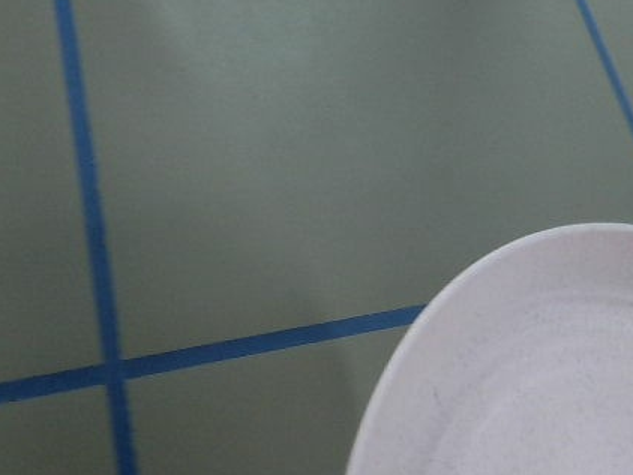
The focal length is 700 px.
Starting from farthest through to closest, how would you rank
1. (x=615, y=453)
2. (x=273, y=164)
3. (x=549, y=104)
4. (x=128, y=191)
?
1. (x=549, y=104)
2. (x=273, y=164)
3. (x=128, y=191)
4. (x=615, y=453)

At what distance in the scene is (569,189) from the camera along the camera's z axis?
1.611 feet

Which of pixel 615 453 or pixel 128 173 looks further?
pixel 128 173

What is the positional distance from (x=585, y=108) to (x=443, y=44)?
12.0 cm

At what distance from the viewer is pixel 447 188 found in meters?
0.46

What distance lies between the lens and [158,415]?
13.52 inches

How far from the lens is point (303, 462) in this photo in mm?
361

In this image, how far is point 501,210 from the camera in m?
0.46

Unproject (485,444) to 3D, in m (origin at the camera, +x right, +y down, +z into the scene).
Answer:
(0.050, 0.061, 0.208)

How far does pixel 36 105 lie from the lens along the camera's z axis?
1.242 feet

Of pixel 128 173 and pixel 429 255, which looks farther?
pixel 429 255

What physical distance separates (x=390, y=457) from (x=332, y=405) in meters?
0.19

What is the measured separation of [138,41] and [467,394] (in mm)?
304

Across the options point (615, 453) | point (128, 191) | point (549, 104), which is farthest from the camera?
point (549, 104)

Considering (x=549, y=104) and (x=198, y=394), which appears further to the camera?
(x=549, y=104)

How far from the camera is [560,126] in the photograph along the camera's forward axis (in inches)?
20.07

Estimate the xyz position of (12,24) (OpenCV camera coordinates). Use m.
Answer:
(-0.173, -0.121, 0.391)

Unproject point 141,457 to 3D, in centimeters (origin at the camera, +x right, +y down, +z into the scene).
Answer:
(-8.5, 10.7, 33.4)

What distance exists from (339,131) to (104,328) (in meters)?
0.19

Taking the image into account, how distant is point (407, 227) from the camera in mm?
434

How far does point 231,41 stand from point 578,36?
0.28 metres

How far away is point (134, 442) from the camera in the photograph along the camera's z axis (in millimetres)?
335

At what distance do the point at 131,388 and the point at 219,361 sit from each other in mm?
47
